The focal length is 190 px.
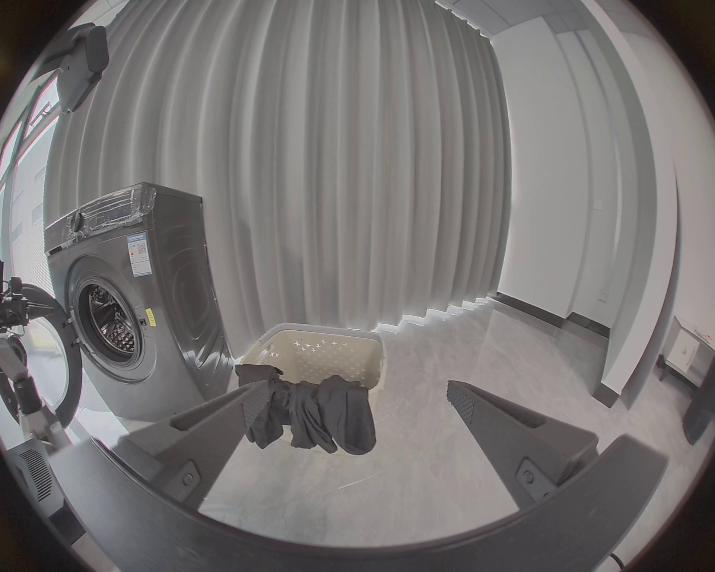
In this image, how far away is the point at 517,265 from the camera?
1.497 m

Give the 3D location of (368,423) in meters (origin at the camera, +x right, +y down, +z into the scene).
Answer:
(0.022, 0.297, 0.361)

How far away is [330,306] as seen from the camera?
3.514ft

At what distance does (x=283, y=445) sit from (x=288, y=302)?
2.227 ft

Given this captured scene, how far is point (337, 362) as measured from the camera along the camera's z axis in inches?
25.94

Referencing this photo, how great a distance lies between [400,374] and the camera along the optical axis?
2.871ft

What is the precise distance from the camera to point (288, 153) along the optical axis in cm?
75.2

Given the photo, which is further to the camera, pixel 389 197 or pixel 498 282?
pixel 498 282

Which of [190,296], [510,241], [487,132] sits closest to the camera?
[190,296]

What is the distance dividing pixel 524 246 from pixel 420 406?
1.672 meters

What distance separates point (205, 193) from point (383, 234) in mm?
901

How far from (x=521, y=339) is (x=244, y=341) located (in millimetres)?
1758

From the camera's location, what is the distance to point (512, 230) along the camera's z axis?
1.476m

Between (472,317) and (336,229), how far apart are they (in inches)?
49.41

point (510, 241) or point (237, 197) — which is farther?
point (510, 241)

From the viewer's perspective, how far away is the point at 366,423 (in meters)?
0.356

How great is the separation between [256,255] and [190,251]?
0.944 ft

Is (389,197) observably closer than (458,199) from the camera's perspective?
Yes

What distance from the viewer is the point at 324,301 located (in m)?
1.061

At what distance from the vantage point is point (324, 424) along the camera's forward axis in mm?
368

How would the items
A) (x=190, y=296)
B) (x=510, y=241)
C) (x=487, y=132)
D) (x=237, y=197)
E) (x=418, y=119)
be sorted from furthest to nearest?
(x=510, y=241), (x=487, y=132), (x=418, y=119), (x=237, y=197), (x=190, y=296)

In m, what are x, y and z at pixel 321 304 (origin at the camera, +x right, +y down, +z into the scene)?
(-0.204, 0.101, 1.064)

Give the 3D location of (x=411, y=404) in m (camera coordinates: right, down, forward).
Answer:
(0.217, 0.484, 0.700)
